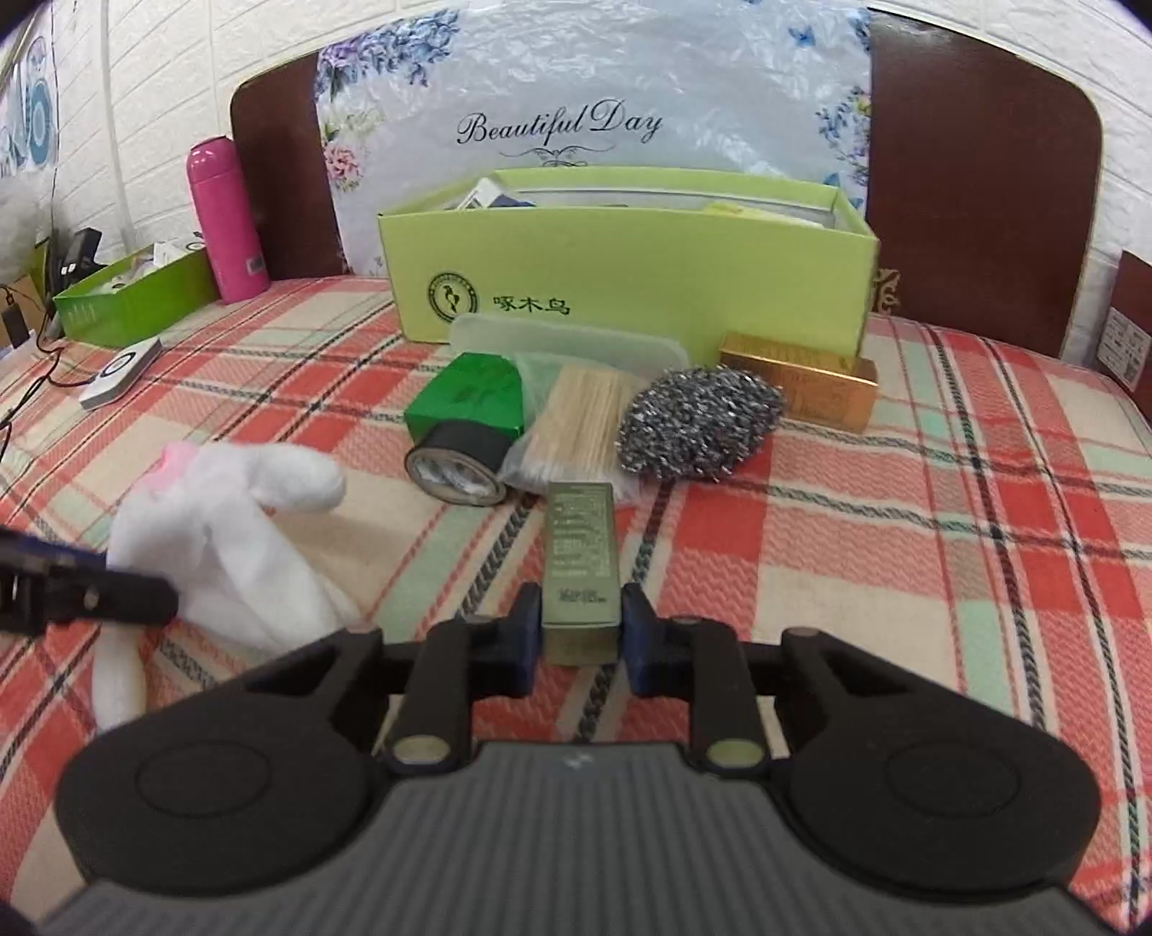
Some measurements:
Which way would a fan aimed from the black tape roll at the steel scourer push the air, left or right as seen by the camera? right
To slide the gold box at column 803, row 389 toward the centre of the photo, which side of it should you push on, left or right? right
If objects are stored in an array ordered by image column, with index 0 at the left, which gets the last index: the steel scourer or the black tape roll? the steel scourer
